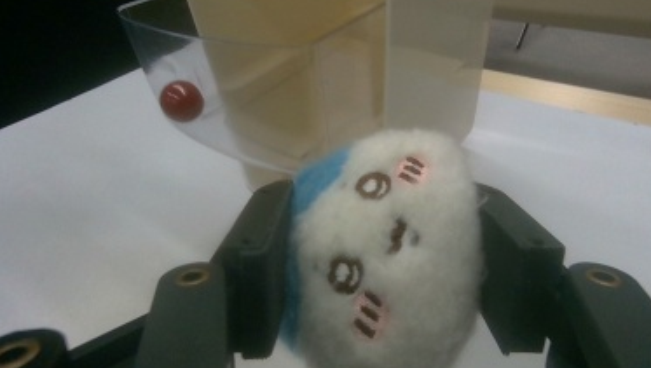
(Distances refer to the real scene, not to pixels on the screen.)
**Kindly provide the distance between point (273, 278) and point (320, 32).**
About 0.270 metres

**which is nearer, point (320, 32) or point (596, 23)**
Point (320, 32)

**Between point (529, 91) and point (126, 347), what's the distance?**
About 0.494 metres

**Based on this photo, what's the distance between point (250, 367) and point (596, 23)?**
About 1.581 metres

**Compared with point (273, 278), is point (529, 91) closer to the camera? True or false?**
False

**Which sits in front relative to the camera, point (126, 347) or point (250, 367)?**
Point (126, 347)

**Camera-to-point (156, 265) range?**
About 0.278 metres

